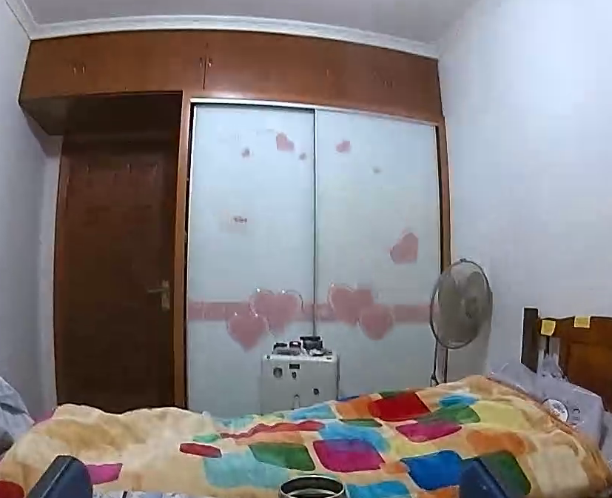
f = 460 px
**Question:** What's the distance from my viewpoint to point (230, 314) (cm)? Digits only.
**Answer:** 237.7

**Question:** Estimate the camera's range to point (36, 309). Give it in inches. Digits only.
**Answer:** 103.0

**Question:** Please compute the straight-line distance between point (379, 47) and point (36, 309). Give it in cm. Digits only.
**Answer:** 278.2

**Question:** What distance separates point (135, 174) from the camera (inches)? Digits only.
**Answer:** 115.7

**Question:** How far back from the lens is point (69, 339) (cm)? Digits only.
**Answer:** 272.4

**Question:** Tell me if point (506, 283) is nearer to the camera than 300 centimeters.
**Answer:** Yes

